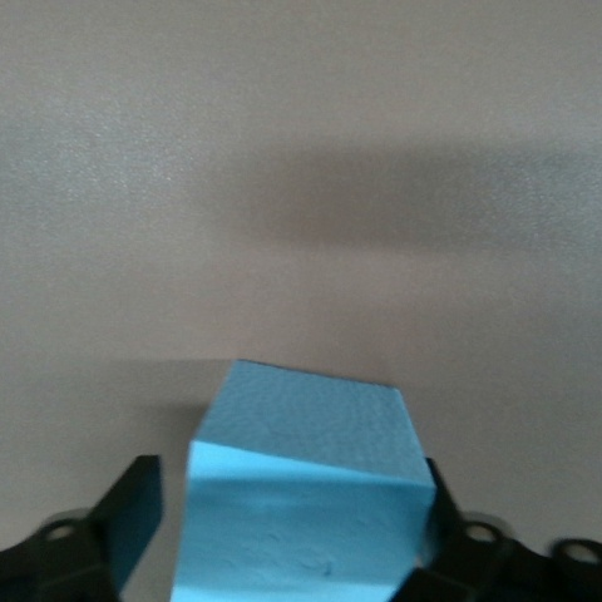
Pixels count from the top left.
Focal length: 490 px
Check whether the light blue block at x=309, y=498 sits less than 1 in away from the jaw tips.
No.

